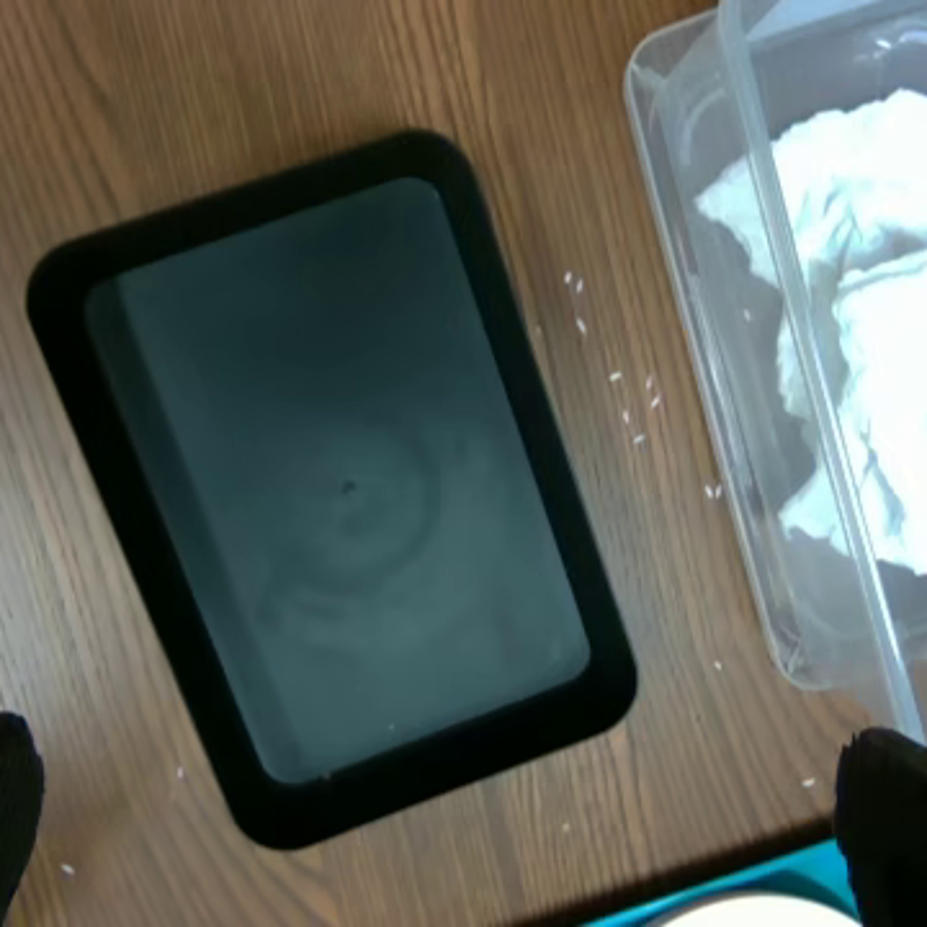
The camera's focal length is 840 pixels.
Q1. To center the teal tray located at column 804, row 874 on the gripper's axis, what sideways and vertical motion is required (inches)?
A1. Right 7.4 inches, down 12.1 inches

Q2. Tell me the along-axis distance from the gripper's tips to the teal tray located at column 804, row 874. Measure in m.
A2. 0.223 meters

